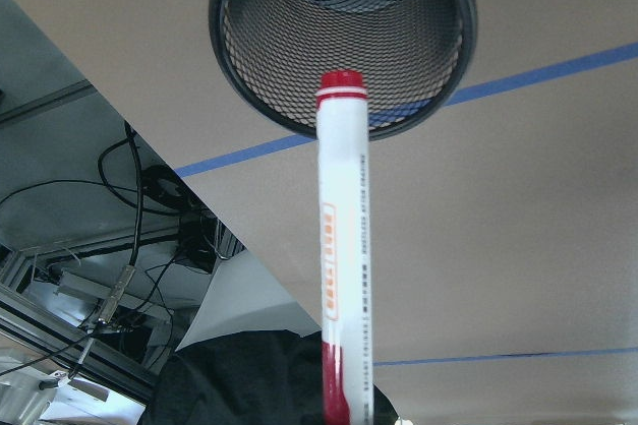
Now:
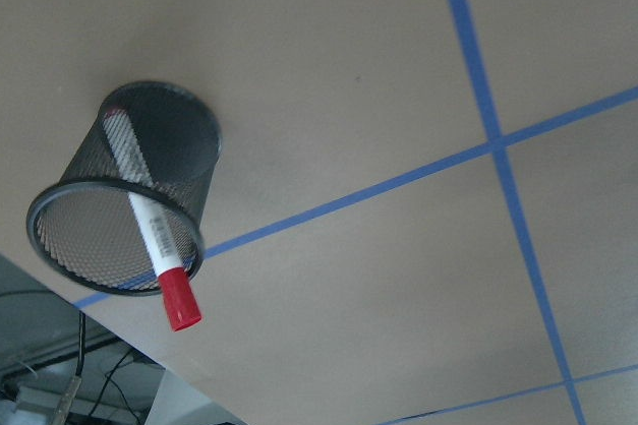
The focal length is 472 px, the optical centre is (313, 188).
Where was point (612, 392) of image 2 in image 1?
out of view
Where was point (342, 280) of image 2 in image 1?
[513, 181]
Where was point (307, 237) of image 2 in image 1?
[497, 115]
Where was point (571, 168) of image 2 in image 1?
out of view
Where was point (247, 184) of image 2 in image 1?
hidden
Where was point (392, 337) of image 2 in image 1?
[538, 261]
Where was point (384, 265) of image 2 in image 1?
[577, 168]
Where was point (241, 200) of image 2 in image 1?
hidden
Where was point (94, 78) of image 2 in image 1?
out of view
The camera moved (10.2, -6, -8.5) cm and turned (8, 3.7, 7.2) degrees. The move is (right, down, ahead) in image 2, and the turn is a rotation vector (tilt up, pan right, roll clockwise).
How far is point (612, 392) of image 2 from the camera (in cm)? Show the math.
Match in image 1: out of view, so can't triangulate
Depth by eye ~ 60.7 cm
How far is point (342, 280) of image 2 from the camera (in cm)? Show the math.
Match in image 1: (513, 181)
Lens distortion: small
Corrected for the turn = (513, 181) rotated by (-8, -3.7, -7.2) degrees = (480, 224)
Shift in x = 480 - 342 = 138 px
Pixels from centre = 480 - 313 = 167 px
Depth = (focal length * move right - pixels from centre * move ahead) / shift = (472 * 10.2 - 167 * (-8.5)) / 138 = (4814.4 - (-1419.5)) / 138 = 6233.9 / 138 = 45.2 cm
